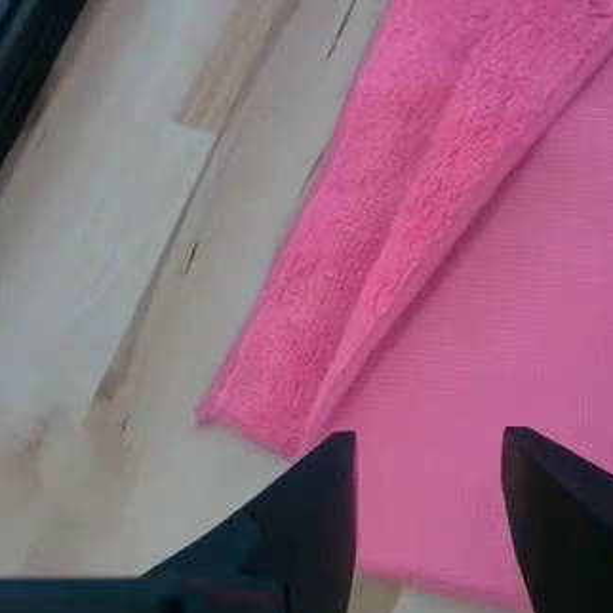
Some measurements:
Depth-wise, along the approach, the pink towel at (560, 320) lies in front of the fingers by 0.090 m.
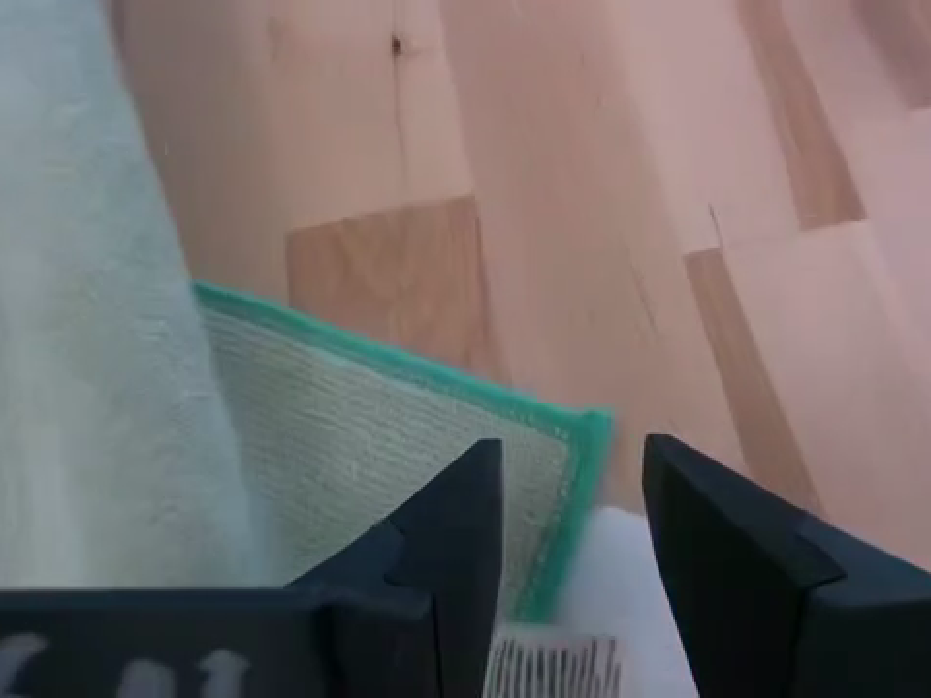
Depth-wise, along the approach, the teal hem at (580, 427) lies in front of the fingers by 0.021 m.
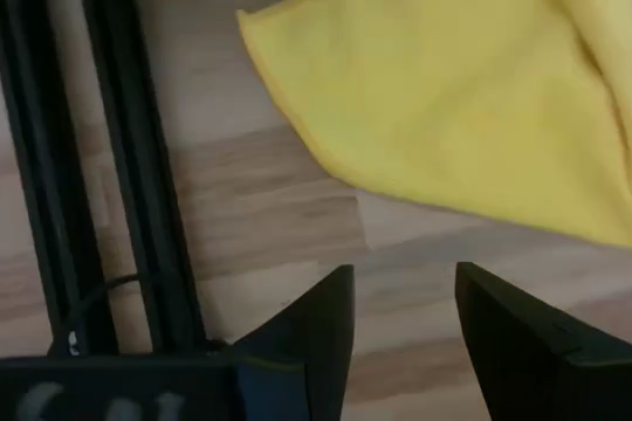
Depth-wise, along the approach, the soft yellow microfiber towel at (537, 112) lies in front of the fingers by 0.115 m.
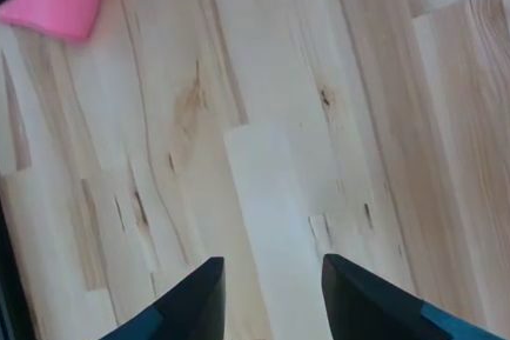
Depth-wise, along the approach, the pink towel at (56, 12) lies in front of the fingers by 0.221 m.
